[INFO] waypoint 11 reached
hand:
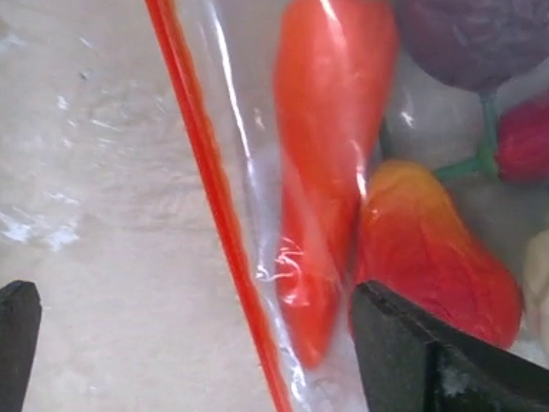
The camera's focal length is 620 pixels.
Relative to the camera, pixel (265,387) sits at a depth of 26 cm.
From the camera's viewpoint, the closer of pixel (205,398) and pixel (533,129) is pixel (533,129).
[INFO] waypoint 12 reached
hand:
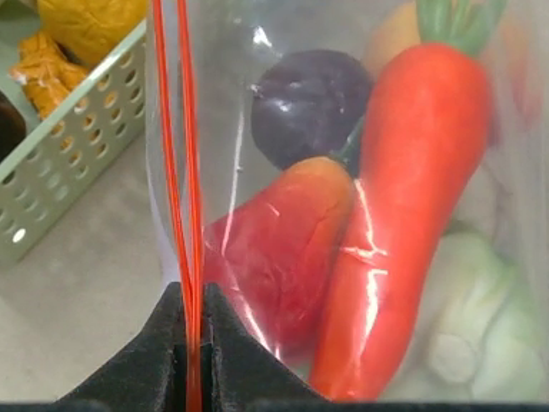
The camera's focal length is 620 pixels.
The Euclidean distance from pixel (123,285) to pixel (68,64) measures 13 cm.
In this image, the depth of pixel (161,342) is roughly 10 cm.
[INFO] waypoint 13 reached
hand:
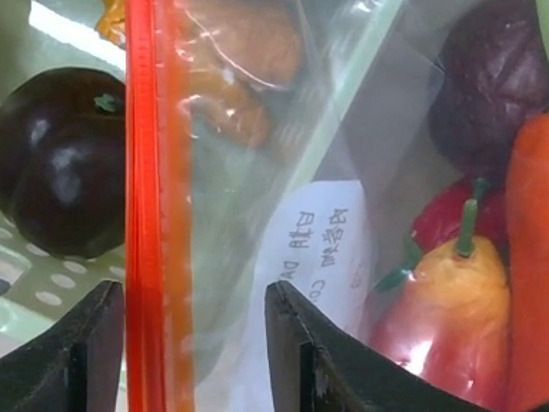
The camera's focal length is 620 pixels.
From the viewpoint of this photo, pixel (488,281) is 19 cm away.
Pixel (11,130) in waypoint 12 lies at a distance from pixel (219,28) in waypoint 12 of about 12 cm.
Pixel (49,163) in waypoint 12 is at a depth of 26 cm.
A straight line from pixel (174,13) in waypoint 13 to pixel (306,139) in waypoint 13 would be 5 cm long.
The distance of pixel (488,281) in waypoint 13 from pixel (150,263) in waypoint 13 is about 11 cm.
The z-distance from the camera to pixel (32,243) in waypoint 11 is 25 cm.
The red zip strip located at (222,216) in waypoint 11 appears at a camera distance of 25 cm.
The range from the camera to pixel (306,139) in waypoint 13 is 17 cm.
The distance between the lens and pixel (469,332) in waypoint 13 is 19 cm.
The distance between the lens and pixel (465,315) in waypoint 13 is 19 cm.
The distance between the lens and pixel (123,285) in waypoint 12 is 31 cm.
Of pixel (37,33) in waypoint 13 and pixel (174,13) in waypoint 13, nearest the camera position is pixel (174,13) in waypoint 13.
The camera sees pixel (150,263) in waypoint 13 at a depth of 14 cm.
